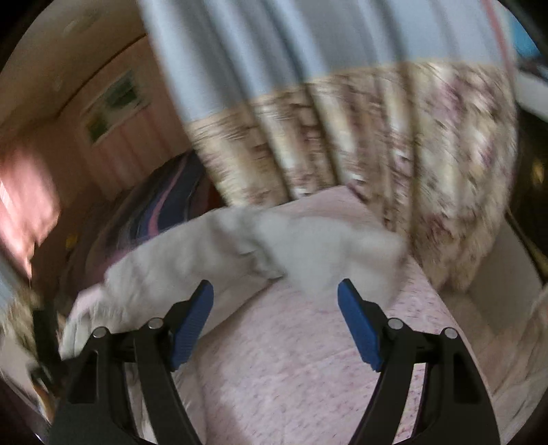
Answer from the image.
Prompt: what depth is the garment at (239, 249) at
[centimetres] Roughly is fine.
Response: About 27 centimetres.

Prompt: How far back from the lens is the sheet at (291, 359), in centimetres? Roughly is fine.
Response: About 21 centimetres.

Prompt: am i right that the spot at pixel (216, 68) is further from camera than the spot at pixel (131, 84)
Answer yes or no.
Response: No.

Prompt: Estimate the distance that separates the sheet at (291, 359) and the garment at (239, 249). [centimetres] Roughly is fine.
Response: About 15 centimetres.

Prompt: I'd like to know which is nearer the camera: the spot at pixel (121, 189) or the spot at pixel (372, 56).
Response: The spot at pixel (372, 56).

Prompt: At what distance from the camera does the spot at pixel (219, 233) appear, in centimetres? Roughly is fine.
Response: About 26 centimetres.

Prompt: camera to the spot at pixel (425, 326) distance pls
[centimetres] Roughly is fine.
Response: About 17 centimetres.

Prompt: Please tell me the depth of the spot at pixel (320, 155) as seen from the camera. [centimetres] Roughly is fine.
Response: About 44 centimetres.

